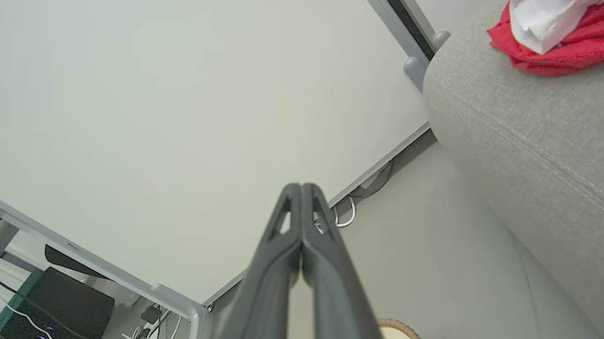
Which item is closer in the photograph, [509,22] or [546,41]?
[546,41]

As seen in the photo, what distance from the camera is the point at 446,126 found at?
1.282 feet

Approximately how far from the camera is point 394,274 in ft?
2.228

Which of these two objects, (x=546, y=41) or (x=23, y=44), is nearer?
(x=546, y=41)

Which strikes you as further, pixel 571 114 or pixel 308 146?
pixel 308 146

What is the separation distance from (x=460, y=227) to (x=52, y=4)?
91.3cm

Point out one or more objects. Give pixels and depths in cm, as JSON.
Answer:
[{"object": "black box", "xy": [61, 317], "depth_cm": 172.3}]

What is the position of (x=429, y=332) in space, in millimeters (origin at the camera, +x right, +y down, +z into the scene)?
(223, 289, 547)

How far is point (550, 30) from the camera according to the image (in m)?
0.217

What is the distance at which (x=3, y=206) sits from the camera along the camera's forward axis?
2.605ft

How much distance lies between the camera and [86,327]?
70.93 inches

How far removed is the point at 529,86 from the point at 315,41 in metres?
0.492

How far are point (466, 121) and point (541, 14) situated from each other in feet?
0.424

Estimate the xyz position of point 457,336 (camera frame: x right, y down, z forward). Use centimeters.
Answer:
(25.7, 27.7, 51.1)

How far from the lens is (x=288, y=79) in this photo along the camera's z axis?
71.2 centimetres

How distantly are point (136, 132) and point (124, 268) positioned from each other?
1.483 feet

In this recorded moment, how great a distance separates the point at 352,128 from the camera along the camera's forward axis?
0.783 m

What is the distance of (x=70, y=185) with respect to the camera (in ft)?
2.578
